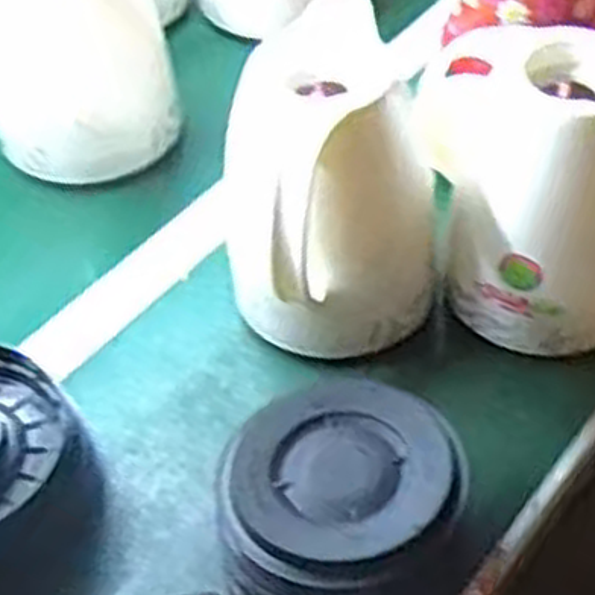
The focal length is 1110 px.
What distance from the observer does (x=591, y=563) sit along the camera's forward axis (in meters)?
1.067

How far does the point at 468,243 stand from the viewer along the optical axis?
0.729 metres

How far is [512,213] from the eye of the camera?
683 millimetres

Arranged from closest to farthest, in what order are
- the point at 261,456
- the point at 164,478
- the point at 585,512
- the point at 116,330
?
the point at 261,456
the point at 164,478
the point at 116,330
the point at 585,512

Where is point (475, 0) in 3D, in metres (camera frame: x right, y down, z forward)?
(0.146, -0.240, 0.912)

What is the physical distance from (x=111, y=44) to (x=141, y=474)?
31.0 cm

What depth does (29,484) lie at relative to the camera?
63.4 cm

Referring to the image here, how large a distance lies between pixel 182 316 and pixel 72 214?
0.194 metres

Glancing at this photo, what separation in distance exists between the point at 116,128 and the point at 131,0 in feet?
0.293

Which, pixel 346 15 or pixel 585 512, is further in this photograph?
pixel 585 512

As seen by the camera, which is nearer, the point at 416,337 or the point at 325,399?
the point at 325,399

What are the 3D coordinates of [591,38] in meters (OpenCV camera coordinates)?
(0.193, -0.171, 0.729)

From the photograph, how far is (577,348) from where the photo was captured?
75.0 centimetres

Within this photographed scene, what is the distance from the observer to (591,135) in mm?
653

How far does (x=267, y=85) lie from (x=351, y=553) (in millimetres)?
283

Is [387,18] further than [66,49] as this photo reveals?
Yes

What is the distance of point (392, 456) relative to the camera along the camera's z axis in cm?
61.2

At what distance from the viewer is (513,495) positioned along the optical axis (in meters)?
0.695

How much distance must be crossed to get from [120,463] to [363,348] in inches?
6.82

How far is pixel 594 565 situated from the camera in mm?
1066

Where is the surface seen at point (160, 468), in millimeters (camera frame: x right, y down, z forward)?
(-84, 107, 704)

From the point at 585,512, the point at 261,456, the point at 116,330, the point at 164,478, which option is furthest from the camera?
the point at 585,512
